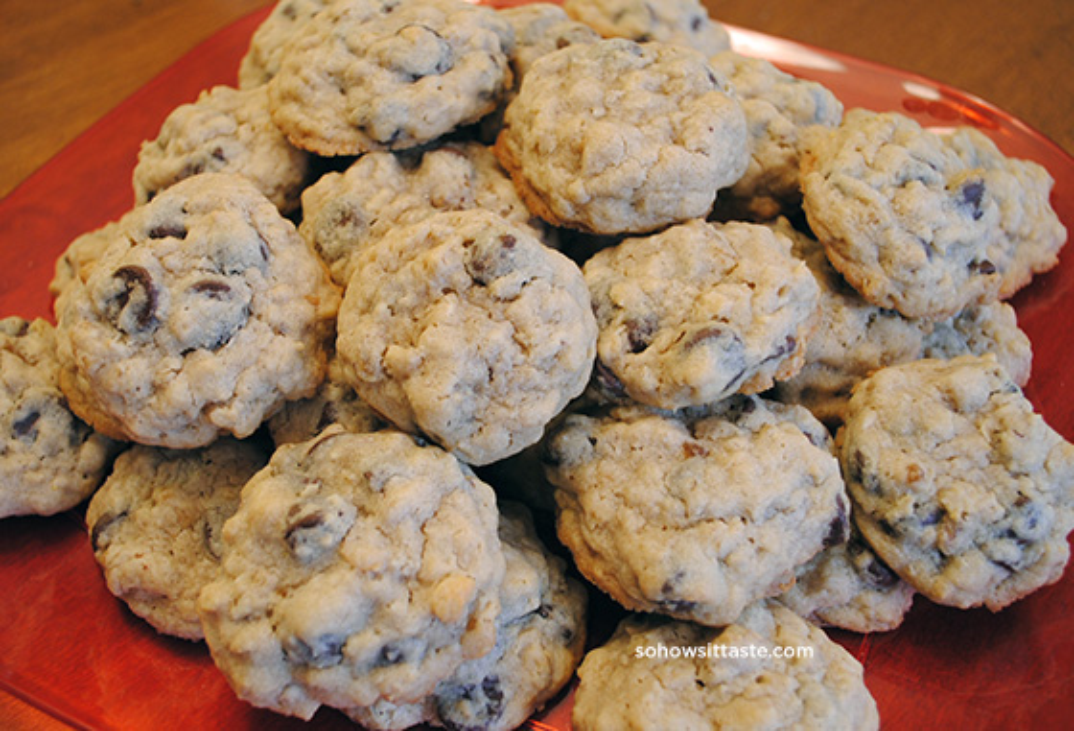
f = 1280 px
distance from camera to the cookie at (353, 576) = 22.5 centimeters.
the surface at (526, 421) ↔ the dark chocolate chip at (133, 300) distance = 8.1 centimeters.
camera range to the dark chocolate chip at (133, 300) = 25.0 centimeters.
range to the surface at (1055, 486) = 25.6 centimeters.
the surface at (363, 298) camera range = 25.2 centimeters.
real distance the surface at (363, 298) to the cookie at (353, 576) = 5.7 centimeters.
